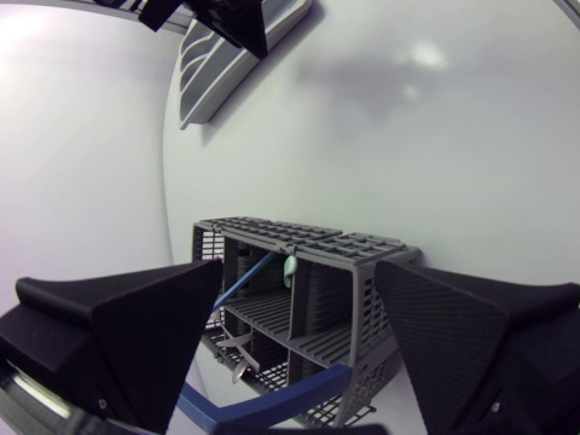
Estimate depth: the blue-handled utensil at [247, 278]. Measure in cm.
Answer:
27.0 cm
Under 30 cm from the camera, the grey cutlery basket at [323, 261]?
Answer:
yes
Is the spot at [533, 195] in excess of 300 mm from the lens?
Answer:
no
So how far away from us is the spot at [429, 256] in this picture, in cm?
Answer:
22.5 cm
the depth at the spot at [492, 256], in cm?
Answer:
18.2 cm
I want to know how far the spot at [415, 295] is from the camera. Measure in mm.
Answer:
78 mm
